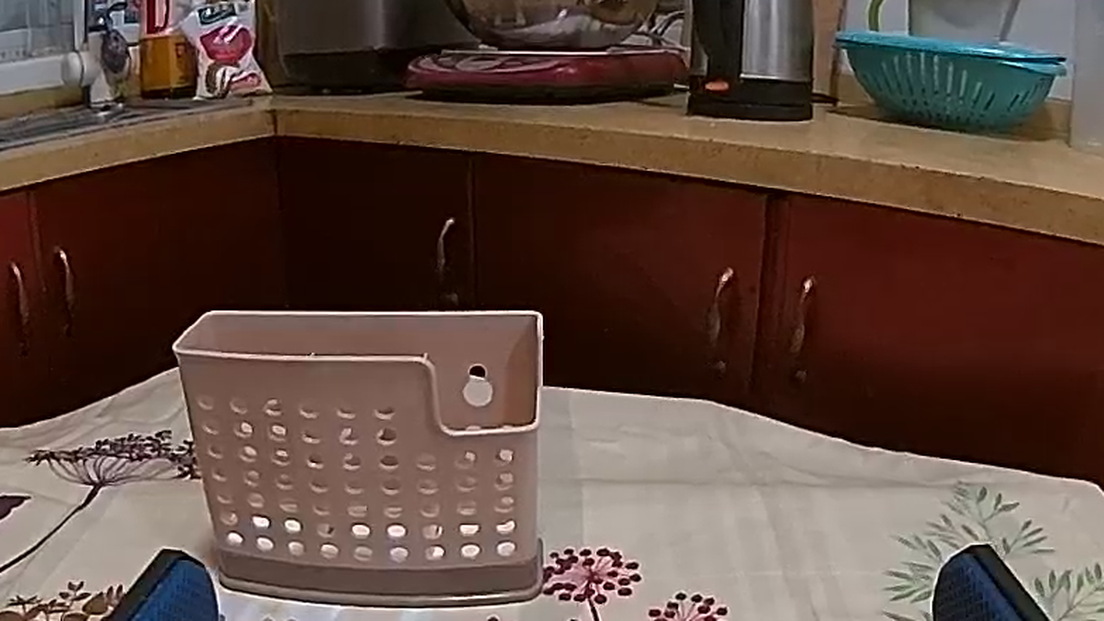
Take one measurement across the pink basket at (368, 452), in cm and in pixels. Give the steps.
Real span ≈ 16.1 cm
Opposite edges: (358, 312), (358, 604)
Apparent span = 604 − 312 = 292 px
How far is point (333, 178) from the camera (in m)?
1.117
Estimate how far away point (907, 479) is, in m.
0.597
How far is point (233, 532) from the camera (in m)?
0.446
